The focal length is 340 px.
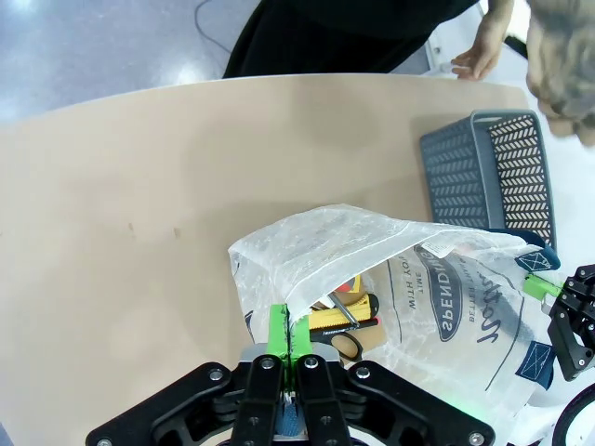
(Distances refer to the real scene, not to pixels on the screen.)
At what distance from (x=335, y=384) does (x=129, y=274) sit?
0.351 m

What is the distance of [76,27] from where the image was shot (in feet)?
3.478

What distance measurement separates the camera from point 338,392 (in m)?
0.097

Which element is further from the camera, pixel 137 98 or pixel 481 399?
pixel 137 98

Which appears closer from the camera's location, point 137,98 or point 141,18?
point 137,98

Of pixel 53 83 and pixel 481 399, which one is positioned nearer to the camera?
pixel 481 399

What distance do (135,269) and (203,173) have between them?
14.8 centimetres

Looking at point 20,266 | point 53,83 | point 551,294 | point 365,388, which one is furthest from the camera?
point 53,83

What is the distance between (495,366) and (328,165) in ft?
1.112

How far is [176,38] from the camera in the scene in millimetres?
1217

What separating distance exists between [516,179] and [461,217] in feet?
0.560

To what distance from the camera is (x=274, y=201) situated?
44.8 cm

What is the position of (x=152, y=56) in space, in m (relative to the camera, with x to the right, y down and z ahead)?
(-0.570, -0.718, 1.182)

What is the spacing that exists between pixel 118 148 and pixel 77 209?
91mm

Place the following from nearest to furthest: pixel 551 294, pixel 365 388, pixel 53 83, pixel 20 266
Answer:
pixel 365 388 → pixel 551 294 → pixel 20 266 → pixel 53 83

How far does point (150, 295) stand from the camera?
0.389 meters

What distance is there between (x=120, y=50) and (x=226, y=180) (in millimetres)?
1166

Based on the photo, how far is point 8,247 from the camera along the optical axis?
0.319 m

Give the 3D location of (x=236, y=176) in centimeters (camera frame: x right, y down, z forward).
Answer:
(-6.9, -7.0, 42.9)

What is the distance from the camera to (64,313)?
34.6 cm

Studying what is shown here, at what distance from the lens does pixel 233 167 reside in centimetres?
42.7

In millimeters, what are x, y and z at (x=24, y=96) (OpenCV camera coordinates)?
(-1087, -549, 991)

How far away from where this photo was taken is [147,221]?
389 millimetres
